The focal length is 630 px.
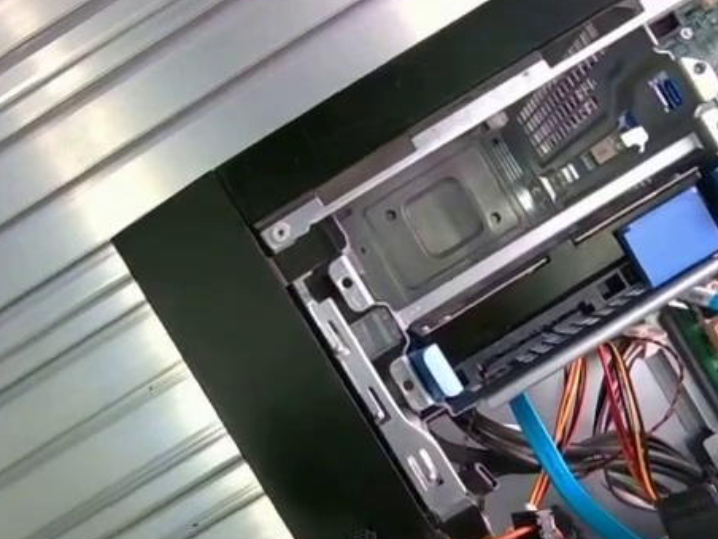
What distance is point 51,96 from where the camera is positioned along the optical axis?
361 millimetres

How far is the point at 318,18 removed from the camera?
36.0 cm

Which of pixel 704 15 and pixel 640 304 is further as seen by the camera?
pixel 704 15

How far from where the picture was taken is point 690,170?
19.5 cm

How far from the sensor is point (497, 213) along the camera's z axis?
0.35 meters

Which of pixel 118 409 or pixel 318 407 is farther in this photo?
pixel 118 409

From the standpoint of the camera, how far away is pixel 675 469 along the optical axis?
0.945 ft

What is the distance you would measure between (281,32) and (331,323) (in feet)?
0.77

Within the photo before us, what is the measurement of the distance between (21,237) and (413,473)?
0.29 meters

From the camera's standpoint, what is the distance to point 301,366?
0.575ft

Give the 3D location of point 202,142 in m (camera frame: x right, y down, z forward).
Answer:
(-0.088, -0.071, 0.358)

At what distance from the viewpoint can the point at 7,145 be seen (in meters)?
0.36

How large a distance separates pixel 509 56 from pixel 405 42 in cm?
19.2

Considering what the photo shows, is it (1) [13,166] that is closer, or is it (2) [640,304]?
(2) [640,304]

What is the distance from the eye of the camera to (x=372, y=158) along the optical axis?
7.16 inches

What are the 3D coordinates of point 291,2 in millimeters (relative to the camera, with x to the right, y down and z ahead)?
(-38, -148, 361)

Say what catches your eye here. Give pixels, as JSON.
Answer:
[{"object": "blue data cable", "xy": [555, 468]}]

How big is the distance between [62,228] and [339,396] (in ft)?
0.83
